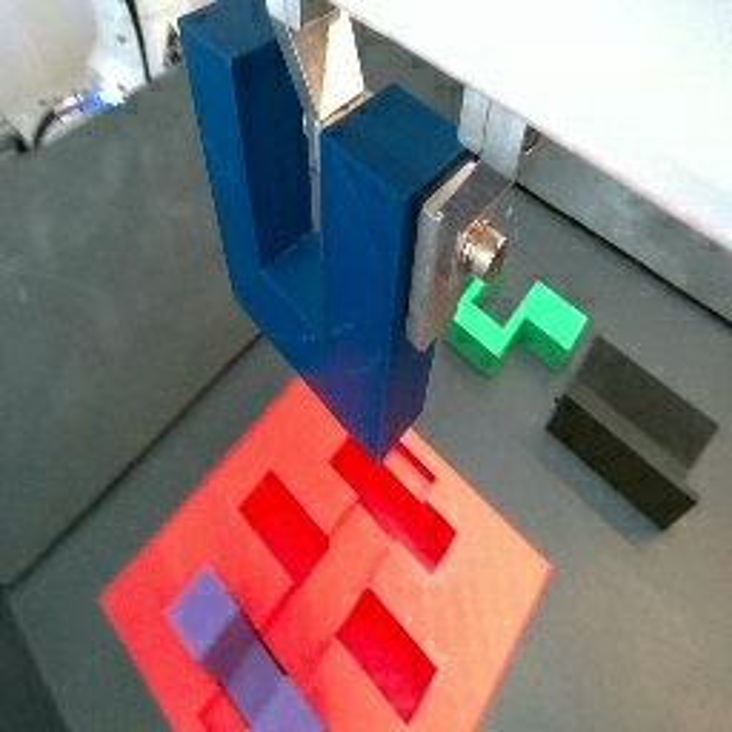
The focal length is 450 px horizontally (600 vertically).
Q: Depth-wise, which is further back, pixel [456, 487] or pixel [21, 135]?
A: Pixel [21, 135]
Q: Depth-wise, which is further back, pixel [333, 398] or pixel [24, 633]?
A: Pixel [24, 633]
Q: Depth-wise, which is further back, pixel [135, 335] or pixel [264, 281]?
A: Pixel [135, 335]
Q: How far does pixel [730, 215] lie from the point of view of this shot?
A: 0.058 m
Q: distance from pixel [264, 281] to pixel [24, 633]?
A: 0.325 m
